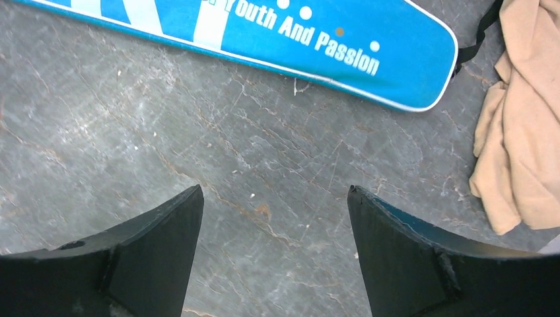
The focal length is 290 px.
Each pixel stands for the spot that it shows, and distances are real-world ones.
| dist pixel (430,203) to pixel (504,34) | 218 mm |
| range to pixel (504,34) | 335 mm |
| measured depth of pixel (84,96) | 291 mm |
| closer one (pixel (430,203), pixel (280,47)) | Pixel (280,47) |
